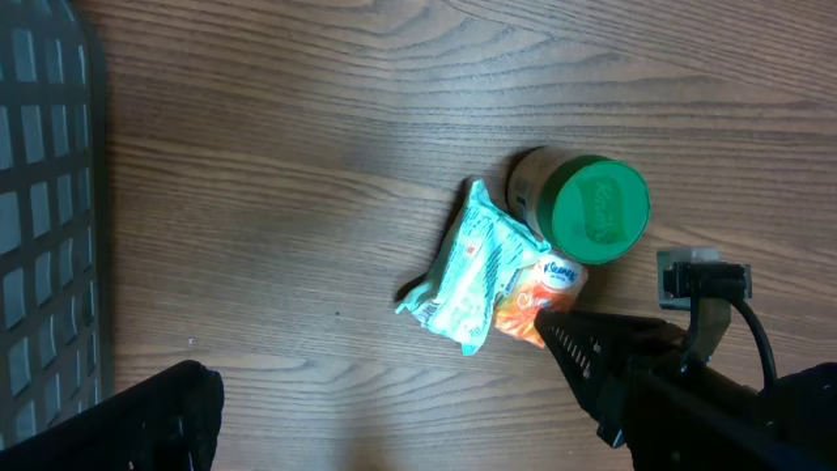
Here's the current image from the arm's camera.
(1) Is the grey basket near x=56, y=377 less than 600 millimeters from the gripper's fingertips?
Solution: Yes.
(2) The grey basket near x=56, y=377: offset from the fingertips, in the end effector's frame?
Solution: Left 201 millimeters, down 101 millimeters, forward 104 millimeters.
